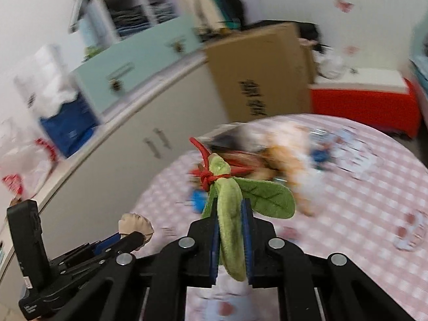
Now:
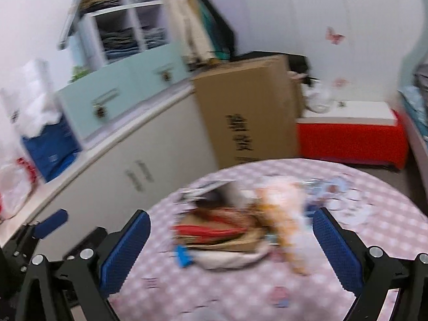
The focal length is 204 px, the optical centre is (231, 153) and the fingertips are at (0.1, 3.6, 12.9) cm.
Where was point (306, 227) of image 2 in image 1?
[310, 167]
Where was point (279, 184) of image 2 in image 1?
[285, 128]
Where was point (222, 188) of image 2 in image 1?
[232, 132]
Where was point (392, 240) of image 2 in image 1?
[397, 189]
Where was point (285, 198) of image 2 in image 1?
[290, 140]
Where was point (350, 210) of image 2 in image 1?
[355, 159]
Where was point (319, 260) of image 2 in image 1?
[325, 200]
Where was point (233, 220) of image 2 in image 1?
[244, 162]
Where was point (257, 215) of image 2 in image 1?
[266, 158]
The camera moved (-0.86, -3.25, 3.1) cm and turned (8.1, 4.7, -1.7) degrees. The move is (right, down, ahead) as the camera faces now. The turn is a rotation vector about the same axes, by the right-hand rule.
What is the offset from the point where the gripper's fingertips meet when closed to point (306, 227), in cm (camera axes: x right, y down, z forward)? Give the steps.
Match in image 1: (310, 167)
Lens distortion: too large to triangulate
Depth: about 22.1 cm
Right of the camera: about 8.9 cm
Down from the camera: about 8.8 cm
From the fingertips = (right, down, depth) - fingertips = (8.9, 8.8, 22.1) - (0.1, 3.6, 12.9) = (8.8, 5.2, 9.2) cm
Would the fingertips close on that exact spot? no
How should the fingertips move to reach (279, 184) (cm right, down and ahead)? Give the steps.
Match in image 1: (285, 128)
Lens distortion: small
With the camera's turn undone = (285, 128) rotated by (-8.1, -4.7, 1.7) degrees = (267, 158)
Parallax in y = 158 - 184 = -26 px
Pixels from centre = 158 - 153 = 5 px
Depth = (focal length * move down - pixels from centre * move ahead) / parallax = (204 * (-3.25) - 5 * 3.1) / (-26) = (-663 - 15.5) / (-26) = -678.5 / (-26) = 26.1 cm
Right of the camera: about 6.3 cm
Down from the camera: about 4.0 cm
From the fingertips = (right, down, depth) - fingertips = (6.3, 4.0, 26.1) - (0.1, 3.6, 12.9) = (6.2, 0.4, 13.2) cm
Would the fingertips close on that exact spot? no
